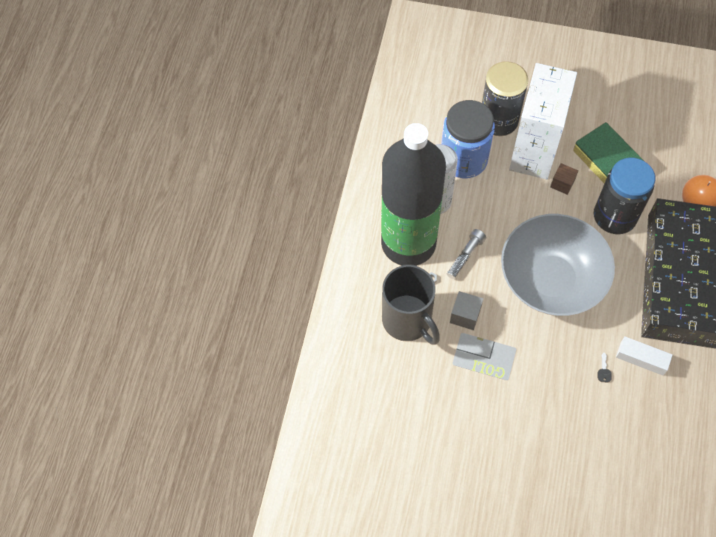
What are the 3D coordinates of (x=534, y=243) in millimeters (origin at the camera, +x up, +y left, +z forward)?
(39, -275, 1545)

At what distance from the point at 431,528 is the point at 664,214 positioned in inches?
23.25

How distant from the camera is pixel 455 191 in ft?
5.26

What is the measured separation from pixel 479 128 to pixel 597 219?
23.9cm

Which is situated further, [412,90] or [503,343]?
[412,90]

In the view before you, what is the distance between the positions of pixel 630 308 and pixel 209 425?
43.56 inches

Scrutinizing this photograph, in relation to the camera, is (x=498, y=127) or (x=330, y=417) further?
(x=498, y=127)

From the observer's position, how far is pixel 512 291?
147.1 centimetres

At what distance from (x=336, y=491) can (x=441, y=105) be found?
671mm

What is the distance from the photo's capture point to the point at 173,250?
2.45m

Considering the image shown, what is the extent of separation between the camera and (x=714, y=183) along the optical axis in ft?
5.05

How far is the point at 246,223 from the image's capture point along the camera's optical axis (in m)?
2.48

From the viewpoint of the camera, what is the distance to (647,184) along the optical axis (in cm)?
145.6

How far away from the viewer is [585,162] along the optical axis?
161.7cm

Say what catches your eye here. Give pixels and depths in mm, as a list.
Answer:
- box [542, 121]: 1472 mm
- card [484, 356]: 1481 mm

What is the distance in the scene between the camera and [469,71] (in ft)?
5.58

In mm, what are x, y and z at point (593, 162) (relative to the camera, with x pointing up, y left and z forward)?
(171, -378, 1593)

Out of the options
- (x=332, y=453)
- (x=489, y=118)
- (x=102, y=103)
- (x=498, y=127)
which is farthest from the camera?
(x=102, y=103)
